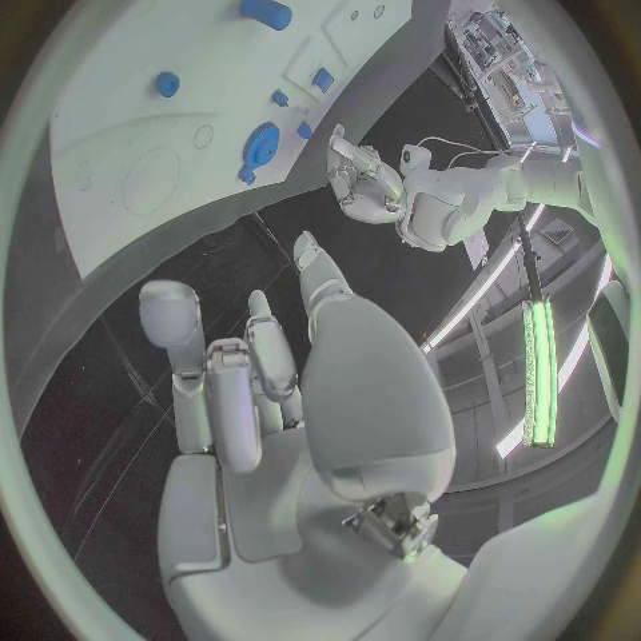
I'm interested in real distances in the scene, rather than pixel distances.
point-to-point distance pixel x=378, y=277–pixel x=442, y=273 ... 455 millimetres
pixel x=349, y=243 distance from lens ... 977 millimetres
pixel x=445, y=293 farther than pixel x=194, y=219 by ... 798 millimetres
